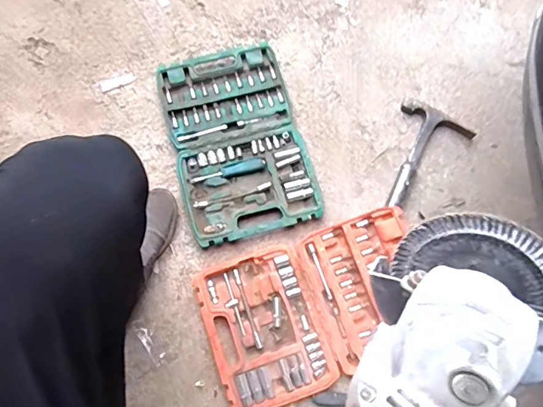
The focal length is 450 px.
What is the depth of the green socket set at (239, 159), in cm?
90.1
